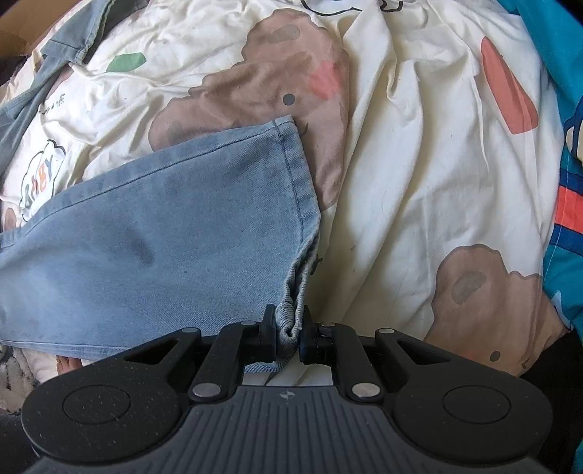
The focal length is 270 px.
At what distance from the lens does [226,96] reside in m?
0.213

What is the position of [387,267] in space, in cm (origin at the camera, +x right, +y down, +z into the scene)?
(7.8, 1.7, 20.4)

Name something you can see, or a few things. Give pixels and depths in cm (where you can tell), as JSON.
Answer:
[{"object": "blue striped cloth", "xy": [564, 226]}, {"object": "cream sheet", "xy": [418, 182], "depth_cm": 19.0}, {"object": "leg hem", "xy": [302, 204], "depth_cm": 18.2}]

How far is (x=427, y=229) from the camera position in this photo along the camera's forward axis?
0.194 metres

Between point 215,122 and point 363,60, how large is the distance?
144 millimetres

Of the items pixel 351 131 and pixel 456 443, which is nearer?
pixel 456 443

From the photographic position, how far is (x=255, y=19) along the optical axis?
20.6 cm

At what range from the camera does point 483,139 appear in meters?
0.170

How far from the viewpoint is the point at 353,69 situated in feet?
0.640

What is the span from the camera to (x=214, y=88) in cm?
21.0

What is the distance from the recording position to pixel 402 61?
0.184 m

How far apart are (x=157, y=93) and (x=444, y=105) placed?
0.268 m

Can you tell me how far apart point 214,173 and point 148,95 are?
0.138 meters

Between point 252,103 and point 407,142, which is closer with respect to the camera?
point 407,142

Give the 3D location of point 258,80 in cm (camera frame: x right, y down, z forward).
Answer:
(-2.6, -14.8, 20.9)

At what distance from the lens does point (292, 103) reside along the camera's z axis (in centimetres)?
21.1

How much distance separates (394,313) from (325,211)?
0.100 m
